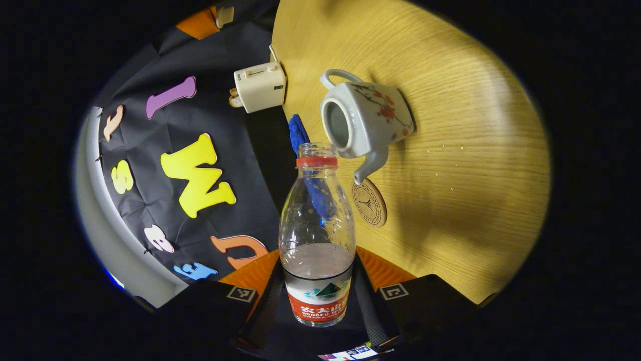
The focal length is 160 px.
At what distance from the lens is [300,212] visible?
96 millimetres

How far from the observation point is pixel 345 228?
0.324 feet

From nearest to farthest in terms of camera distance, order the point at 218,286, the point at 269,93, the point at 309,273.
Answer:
the point at 218,286 < the point at 309,273 < the point at 269,93

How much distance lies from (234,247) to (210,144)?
1.854ft

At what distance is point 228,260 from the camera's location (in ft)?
2.163

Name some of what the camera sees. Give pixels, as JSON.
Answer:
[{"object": "clear water bottle", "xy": [317, 220]}, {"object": "white flowered teapot", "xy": [368, 118]}, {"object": "round cork coaster", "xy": [369, 203]}]

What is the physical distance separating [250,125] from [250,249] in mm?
652

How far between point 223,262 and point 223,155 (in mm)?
655

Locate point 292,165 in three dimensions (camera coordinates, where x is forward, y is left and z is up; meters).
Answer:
(0.632, 0.110, 0.077)

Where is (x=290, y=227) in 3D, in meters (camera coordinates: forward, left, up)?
(0.098, 0.019, -0.033)

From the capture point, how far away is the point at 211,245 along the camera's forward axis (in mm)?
625

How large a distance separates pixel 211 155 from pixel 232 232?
0.405 m

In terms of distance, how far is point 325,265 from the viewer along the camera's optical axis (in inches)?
3.58

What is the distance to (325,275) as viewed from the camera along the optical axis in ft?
0.294

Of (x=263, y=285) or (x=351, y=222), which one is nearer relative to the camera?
(x=263, y=285)

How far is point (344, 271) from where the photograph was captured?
0.314ft

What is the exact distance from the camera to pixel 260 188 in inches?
24.20

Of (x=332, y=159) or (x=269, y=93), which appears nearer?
(x=332, y=159)
